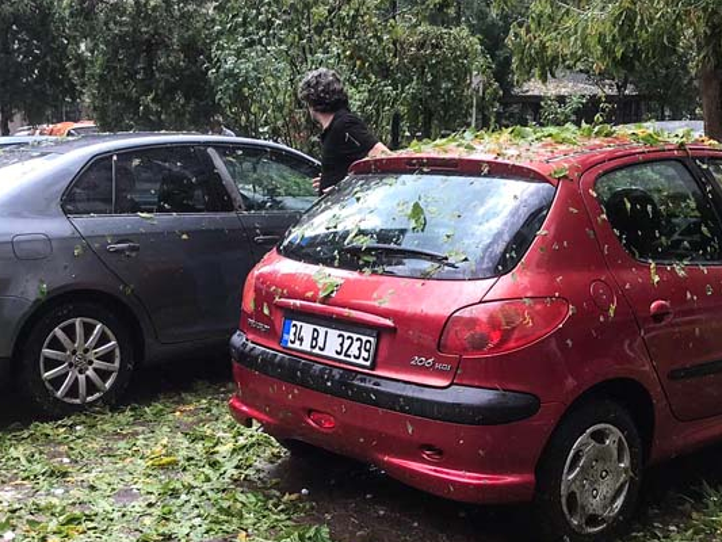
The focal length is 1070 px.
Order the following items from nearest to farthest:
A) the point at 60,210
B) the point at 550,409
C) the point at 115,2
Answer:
the point at 550,409
the point at 60,210
the point at 115,2

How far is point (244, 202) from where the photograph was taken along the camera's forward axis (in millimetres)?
6915

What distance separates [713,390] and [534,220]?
1213mm

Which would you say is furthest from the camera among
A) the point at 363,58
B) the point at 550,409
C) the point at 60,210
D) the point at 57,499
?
the point at 363,58

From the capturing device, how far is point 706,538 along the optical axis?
14.7 feet

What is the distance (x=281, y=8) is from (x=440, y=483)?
8.46 m

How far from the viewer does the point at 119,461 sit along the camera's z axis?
539cm

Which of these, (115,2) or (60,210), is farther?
(115,2)

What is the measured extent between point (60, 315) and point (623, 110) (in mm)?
24428

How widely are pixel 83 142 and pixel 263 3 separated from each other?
5.61m

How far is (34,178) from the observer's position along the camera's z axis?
6.14 m

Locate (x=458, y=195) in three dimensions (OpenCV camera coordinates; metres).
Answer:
(0.40, -0.31, 4.48)

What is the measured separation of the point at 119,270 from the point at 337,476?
1945 mm

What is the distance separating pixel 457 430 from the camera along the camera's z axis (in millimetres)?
3893

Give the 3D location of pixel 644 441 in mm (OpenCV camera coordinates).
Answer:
(1179, 709, 4480)

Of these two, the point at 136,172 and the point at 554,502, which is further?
the point at 136,172

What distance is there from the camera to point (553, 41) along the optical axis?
8306mm

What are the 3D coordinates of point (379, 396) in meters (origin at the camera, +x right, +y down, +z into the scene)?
(0.07, 0.48, 4.09)

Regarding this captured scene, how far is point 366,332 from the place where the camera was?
419 cm

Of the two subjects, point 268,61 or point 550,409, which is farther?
point 268,61

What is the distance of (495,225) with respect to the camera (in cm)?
422

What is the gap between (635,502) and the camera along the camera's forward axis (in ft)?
14.6

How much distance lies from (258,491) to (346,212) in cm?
135
